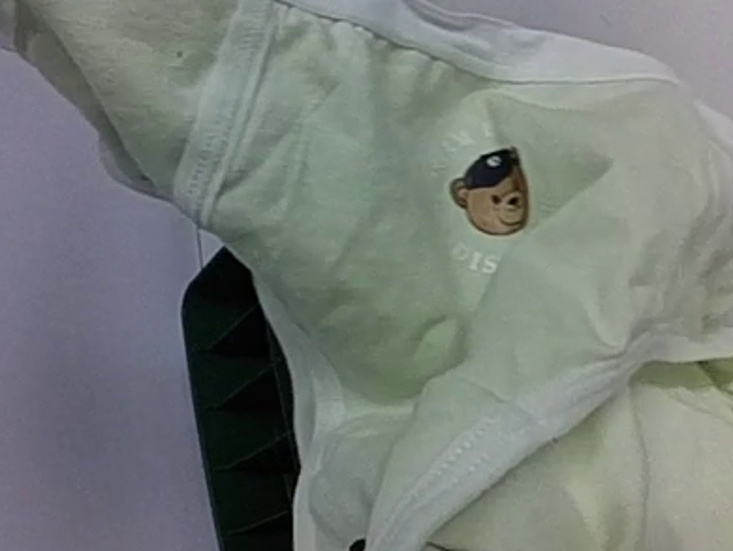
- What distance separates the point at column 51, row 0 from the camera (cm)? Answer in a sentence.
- Measured from the camera, the point at column 51, row 0 is 10.0 centimeters away.
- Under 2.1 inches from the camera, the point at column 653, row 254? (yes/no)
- no
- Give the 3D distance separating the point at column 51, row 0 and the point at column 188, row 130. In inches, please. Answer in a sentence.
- Going straight from the point at column 51, row 0 to the point at column 188, row 130 covers 1.4 inches.
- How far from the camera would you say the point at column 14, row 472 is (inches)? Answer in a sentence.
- Seen from the camera, the point at column 14, row 472 lies at a depth of 21.3 inches.
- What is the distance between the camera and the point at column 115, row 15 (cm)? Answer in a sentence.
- Along the camera's viewing axis, the point at column 115, row 15 is 10.4 centimeters out.
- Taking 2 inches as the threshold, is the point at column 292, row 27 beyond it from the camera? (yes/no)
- yes
